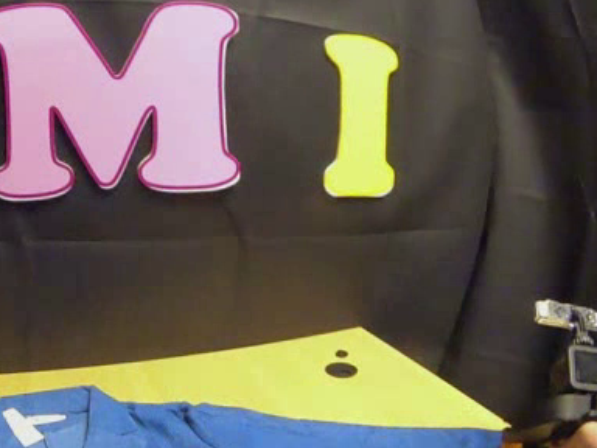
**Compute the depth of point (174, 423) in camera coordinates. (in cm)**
52 centimetres.

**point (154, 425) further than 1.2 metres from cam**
Nope.

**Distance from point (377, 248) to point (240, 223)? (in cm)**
27 centimetres.

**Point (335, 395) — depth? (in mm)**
656 millimetres.

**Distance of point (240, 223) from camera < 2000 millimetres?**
Yep.

